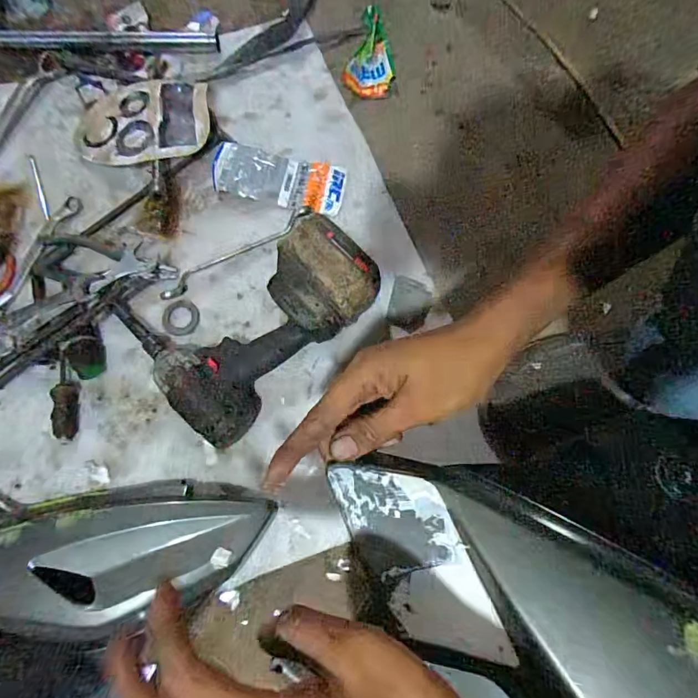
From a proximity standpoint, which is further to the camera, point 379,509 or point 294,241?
point 294,241

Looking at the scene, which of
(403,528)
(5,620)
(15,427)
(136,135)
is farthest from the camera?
(136,135)

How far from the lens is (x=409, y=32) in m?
0.69

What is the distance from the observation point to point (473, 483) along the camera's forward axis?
289mm

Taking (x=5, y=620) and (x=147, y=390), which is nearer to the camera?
(x=5, y=620)

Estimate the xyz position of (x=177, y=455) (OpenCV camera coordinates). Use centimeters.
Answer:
(-19.6, 12.2, 49.6)

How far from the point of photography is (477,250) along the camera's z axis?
21.20 inches

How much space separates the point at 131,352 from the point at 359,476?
375 millimetres

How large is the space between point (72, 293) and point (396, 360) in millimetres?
425

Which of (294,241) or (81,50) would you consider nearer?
(294,241)

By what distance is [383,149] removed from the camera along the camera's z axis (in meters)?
0.60

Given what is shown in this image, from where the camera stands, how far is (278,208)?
0.57m

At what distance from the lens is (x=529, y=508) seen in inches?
10.93

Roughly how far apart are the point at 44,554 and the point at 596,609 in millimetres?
460

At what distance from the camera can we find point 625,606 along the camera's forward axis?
24.4cm

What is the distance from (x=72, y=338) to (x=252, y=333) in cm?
20.4

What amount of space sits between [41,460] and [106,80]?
21.42 inches

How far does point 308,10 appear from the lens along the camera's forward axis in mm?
771

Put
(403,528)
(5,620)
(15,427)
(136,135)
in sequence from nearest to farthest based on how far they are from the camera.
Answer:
(403,528), (5,620), (15,427), (136,135)

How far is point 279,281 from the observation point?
0.48m

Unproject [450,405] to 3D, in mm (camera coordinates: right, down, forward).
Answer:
(63, 35, 269)

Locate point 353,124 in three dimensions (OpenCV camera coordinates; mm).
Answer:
(7, -316, 611)

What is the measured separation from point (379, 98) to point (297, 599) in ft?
2.18
